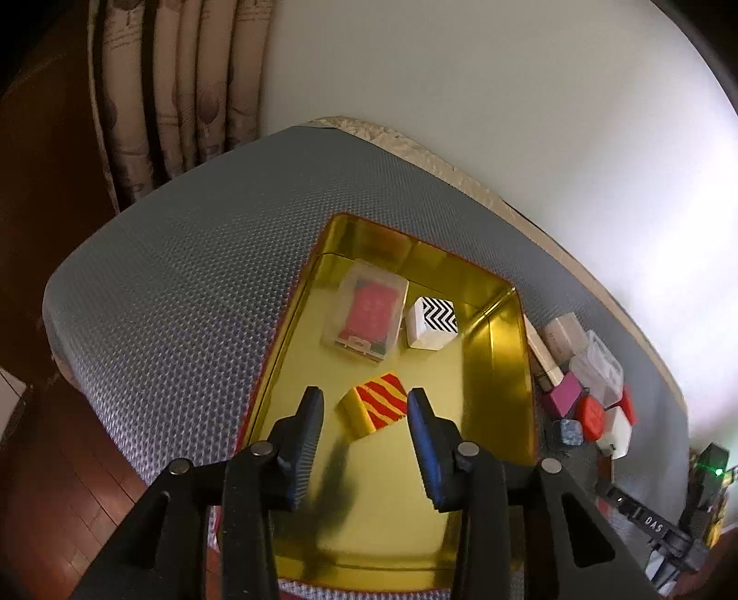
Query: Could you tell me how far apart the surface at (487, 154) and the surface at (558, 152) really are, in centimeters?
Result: about 13.2 cm
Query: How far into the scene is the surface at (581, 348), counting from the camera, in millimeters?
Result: about 229 mm
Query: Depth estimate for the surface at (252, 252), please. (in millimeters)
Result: about 234 mm
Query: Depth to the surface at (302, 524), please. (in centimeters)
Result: about 13.9 cm
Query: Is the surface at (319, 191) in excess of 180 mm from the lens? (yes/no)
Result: yes
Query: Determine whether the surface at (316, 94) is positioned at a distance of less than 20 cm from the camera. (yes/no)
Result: no
